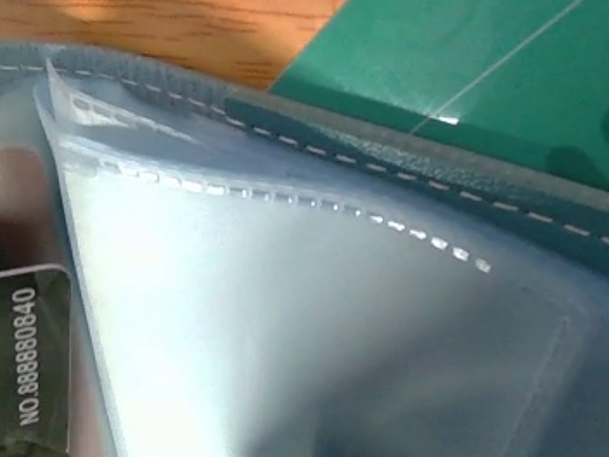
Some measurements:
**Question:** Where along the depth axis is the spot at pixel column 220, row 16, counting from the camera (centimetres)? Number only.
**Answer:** 6.7

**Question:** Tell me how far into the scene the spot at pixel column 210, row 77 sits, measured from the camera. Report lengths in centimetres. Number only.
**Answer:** 7.0

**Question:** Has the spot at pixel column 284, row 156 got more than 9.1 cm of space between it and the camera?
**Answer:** No.

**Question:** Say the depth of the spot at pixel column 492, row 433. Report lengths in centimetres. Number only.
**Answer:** 6.8

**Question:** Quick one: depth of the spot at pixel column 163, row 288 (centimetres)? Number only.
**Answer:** 8.0

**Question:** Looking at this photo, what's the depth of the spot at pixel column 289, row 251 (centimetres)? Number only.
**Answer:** 6.8

